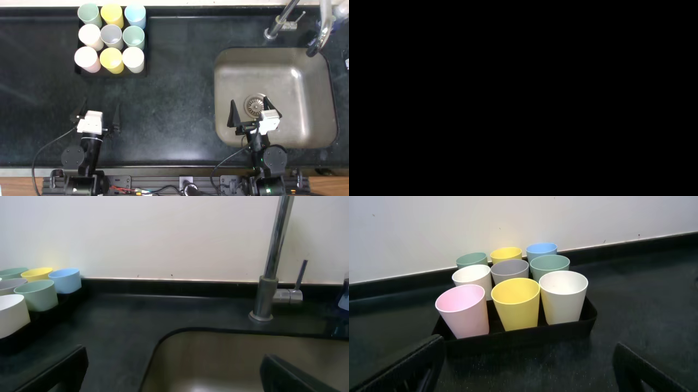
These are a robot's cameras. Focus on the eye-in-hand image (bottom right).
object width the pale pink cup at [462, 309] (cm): 6.8
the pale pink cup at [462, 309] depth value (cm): 23.8
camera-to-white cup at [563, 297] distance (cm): 24.0
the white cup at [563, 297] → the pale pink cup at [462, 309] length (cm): 13.8
